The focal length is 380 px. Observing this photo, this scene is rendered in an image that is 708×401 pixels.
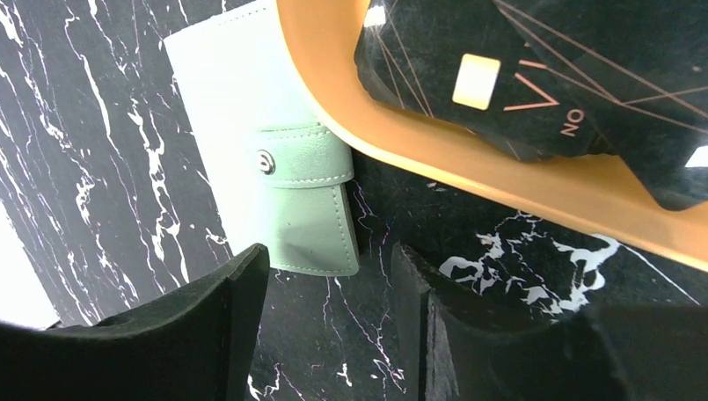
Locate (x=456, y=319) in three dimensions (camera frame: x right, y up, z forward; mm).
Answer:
(19, -23, 72)

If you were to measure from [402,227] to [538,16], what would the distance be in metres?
0.088

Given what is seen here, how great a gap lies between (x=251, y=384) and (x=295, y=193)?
18.9 cm

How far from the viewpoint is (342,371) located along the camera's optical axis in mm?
204

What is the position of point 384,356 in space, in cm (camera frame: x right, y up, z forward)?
(1.5, -7.5, 18.1)

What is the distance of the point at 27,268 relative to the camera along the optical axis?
1.664 ft

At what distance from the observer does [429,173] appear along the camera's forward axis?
0.083 metres

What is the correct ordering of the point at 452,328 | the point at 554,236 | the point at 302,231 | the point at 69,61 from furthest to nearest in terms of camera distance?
1. the point at 69,61
2. the point at 302,231
3. the point at 554,236
4. the point at 452,328

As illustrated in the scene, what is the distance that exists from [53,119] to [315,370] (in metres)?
0.267

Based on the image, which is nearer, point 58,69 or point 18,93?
point 58,69

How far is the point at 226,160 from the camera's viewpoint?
0.542 ft

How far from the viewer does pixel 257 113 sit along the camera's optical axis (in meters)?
0.142

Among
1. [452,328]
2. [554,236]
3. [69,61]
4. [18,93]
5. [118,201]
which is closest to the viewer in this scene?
[452,328]

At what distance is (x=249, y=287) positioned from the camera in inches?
4.44

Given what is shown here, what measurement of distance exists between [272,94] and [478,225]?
85mm

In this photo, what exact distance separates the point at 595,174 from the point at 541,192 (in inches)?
0.78

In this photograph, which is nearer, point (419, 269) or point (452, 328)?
point (452, 328)

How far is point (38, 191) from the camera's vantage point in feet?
1.186

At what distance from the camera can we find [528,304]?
0.430 ft

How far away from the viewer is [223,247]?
0.221m

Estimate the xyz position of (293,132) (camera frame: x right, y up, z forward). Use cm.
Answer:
(-2.1, 2.4, 13.3)

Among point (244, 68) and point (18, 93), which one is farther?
point (18, 93)
